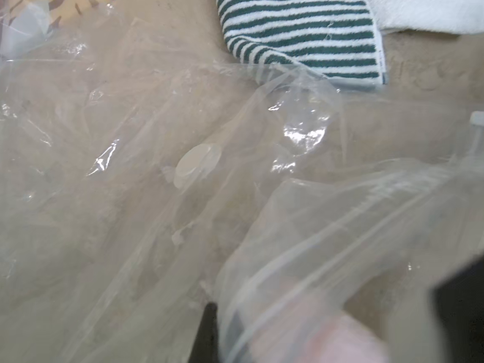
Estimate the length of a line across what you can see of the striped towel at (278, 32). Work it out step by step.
True span ≈ 18.3 cm
Opposite edges: (228, 49), (367, 5)
Apparent span = √((367 − 228)² + (49 − 5)²) = 146 px
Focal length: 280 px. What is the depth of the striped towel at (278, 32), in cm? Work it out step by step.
Distance from the camera = focal length × true span ÷ apparent span = 280 × 18.3 ÷ 146 = 35.1 cm
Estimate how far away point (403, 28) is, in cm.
36.1
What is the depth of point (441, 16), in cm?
34.4
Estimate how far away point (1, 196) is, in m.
0.346
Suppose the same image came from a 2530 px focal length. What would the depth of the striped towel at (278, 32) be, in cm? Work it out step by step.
Distance from the camera = focal length × true span ÷ apparent span = 2530 × 18.3 ÷ 146 = 317.1 cm
